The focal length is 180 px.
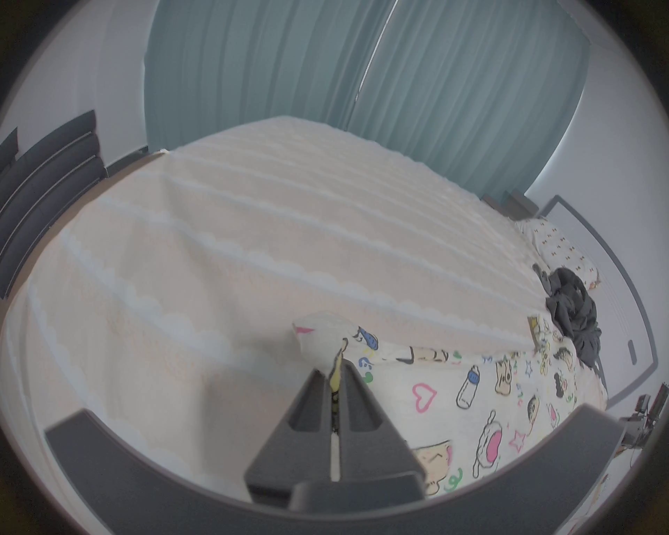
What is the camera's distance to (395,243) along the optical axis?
0.223 meters

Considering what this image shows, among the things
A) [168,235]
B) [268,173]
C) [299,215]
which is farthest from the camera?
[268,173]

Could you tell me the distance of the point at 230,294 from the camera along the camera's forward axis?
0.117m

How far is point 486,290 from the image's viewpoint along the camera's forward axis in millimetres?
230

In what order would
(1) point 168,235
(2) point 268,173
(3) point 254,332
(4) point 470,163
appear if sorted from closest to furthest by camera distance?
(3) point 254,332 → (1) point 168,235 → (2) point 268,173 → (4) point 470,163

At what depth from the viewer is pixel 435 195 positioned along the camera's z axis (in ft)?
1.555

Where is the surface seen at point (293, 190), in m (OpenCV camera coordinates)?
(-0.055, -0.106, 0.235)

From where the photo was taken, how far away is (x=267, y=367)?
0.094 m

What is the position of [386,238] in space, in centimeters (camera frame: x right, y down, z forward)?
(6.8, -3.8, 22.6)

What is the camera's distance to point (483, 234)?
413mm

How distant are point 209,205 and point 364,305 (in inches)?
7.55

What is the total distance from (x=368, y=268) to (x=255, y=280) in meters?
0.105

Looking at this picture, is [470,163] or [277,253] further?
[470,163]

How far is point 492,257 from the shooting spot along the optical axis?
33.3 cm

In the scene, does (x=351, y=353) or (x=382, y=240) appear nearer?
(x=351, y=353)

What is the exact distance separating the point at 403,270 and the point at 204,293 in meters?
0.188

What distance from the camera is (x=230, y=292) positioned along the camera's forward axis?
118mm

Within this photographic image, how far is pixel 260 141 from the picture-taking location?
355 mm

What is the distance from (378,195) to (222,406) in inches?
13.62

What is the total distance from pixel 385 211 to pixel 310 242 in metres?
0.160

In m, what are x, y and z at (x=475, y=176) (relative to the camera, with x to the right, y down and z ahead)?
(1.091, -0.700, 1.079)

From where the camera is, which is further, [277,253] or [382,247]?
[382,247]

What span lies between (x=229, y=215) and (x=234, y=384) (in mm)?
156
